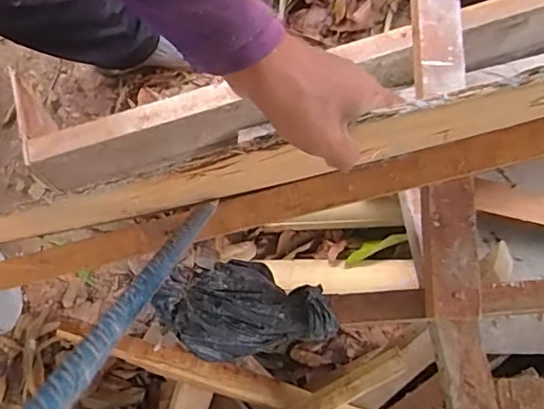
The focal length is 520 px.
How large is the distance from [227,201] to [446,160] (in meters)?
0.254

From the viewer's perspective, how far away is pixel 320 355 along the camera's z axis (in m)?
0.927

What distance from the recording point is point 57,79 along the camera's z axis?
3.294ft

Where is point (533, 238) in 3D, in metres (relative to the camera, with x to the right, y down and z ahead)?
(0.426, 0.056, 0.842)

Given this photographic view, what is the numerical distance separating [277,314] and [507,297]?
0.909 feet

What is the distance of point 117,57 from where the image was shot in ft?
2.968

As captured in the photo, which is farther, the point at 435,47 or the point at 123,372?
the point at 123,372

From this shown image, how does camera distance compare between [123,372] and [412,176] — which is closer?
[412,176]

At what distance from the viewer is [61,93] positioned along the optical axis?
1003mm

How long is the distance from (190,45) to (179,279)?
38.5cm

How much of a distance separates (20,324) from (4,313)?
36 millimetres

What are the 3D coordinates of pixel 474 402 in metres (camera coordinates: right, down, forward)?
(0.251, 0.245, 0.640)

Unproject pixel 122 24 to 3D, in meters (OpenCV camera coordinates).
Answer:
(-0.253, -0.304, 0.874)

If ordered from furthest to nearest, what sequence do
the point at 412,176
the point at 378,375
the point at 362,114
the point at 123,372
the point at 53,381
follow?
the point at 123,372 → the point at 378,375 → the point at 412,176 → the point at 362,114 → the point at 53,381

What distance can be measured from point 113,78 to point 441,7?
2.049 ft

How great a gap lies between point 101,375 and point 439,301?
2.082 ft

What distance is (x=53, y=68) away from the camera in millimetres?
1003

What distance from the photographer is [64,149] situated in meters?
0.813

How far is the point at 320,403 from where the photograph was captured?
2.495ft

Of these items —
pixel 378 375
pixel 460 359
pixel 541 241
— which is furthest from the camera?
pixel 541 241

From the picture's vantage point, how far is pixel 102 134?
0.815 meters

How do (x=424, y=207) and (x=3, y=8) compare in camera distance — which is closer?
(x=424, y=207)

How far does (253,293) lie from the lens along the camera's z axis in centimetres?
63.4
